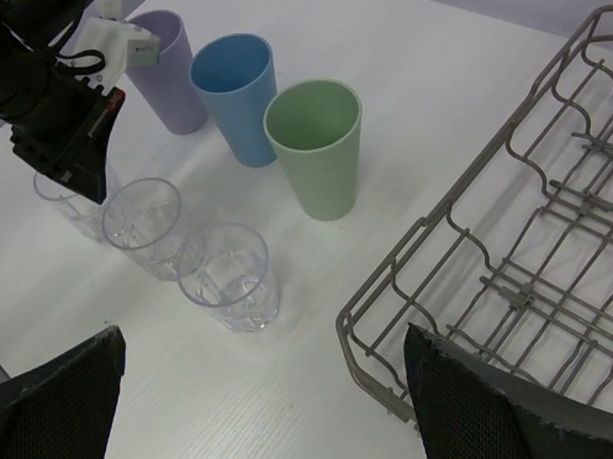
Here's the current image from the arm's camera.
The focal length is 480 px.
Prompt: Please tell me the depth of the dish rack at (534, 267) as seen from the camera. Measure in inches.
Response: 17.4in

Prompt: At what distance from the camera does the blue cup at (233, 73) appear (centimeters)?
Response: 52.8cm

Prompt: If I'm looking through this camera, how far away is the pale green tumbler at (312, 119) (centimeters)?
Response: 47.0cm

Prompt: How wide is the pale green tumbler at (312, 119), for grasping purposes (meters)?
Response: 0.074m

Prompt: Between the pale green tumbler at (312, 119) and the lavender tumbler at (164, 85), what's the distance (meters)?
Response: 0.188m

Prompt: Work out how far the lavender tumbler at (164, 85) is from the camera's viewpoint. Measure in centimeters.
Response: 54.5cm

